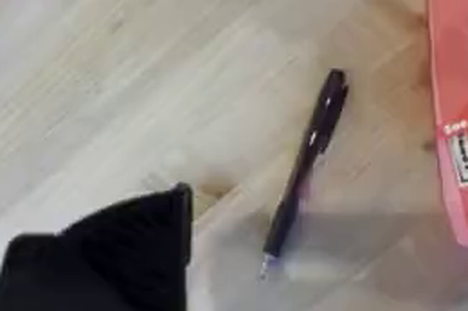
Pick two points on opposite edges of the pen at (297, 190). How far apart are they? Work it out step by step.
True size ≈ 14.0 cm
Endpoints: (267, 273), (342, 71)
Size in pixels = √((342 − 267)² + (273 − 71)²) = 215 px
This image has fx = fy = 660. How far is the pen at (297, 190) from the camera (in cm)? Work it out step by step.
Distance = focal length × true size ÷ size in pixels = 660 × 14.0 ÷ 215 = 43.0 cm
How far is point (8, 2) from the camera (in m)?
0.49
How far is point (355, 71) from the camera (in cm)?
43.4
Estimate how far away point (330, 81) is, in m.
0.43
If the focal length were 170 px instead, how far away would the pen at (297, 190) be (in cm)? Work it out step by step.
Distance = focal length × true size ÷ size in pixels = 170 × 14.0 ÷ 215 = 11.1 cm
